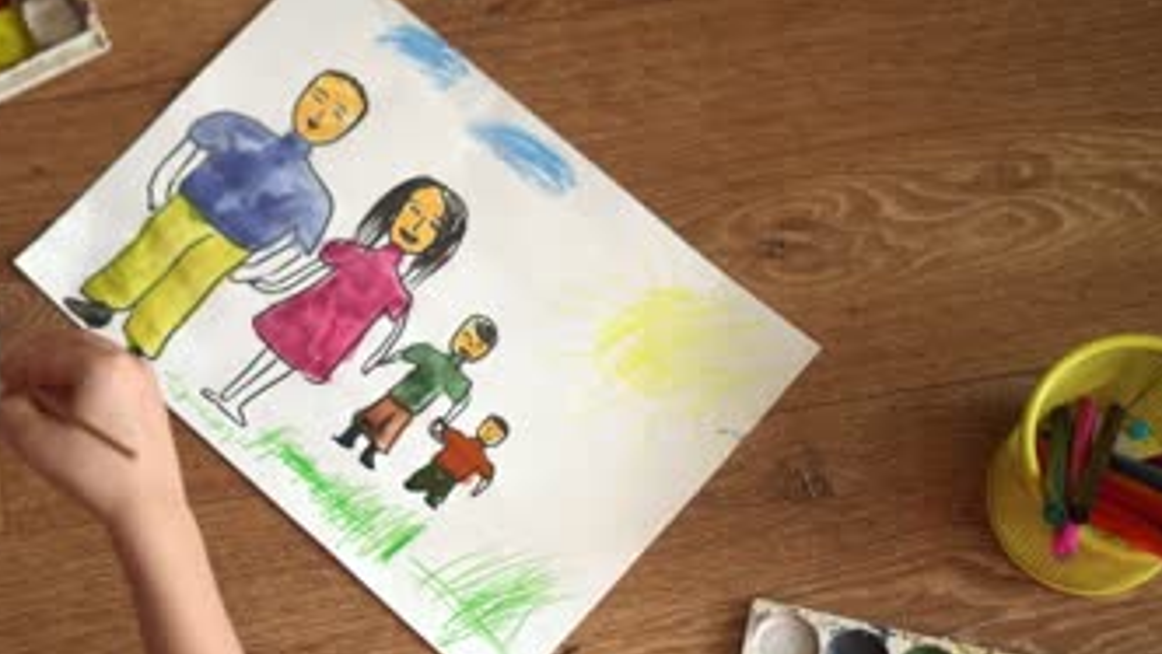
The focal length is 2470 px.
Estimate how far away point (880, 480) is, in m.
1.133
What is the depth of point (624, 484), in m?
1.126
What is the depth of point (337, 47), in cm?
115.5
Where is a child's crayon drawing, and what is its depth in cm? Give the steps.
Position in the image: (418, 323)
Edge pixels: (166, 113), (663, 526)
Apparent size = √((663 − 166)² + (526 − 113)²) = 646 px
Real size ≈ 29.7 cm
Depth = focal length × real size ÷ apparent size = 2470 × 29.7 ÷ 646 = 113.6 cm
